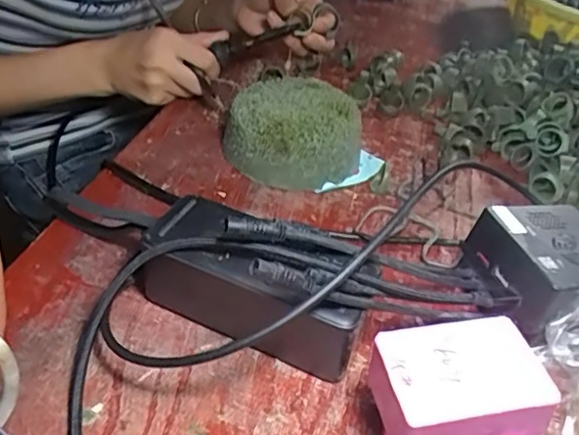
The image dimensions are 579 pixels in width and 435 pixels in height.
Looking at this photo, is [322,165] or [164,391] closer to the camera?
[164,391]

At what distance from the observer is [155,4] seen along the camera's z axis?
52.6 centimetres

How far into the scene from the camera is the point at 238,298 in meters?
0.32

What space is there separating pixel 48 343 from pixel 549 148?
1.347ft

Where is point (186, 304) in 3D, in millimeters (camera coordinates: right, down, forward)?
(-60, 50, 341)

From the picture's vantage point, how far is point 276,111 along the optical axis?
1.454 ft

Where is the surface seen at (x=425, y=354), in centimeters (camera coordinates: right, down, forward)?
(6.1, 6.1, 26.2)

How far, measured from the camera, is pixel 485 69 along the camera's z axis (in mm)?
561

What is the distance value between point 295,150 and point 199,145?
98 mm

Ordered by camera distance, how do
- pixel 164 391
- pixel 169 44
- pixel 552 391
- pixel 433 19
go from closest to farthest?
pixel 552 391, pixel 164 391, pixel 169 44, pixel 433 19

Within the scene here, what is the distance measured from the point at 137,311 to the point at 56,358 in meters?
0.05

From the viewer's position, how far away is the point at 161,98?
511 millimetres

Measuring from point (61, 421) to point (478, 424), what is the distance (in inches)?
7.76

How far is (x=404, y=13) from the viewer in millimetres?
734

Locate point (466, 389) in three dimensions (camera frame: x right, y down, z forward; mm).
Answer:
(75, 73, 249)

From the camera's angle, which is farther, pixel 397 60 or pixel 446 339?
pixel 397 60

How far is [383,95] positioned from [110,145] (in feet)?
0.96

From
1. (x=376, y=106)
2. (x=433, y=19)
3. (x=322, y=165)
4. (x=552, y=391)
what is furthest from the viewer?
(x=433, y=19)

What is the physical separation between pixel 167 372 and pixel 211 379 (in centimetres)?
2.4

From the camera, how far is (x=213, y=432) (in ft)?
0.96

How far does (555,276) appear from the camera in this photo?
1.047 ft

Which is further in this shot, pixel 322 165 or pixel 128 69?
pixel 128 69

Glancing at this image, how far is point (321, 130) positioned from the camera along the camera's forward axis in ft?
1.43
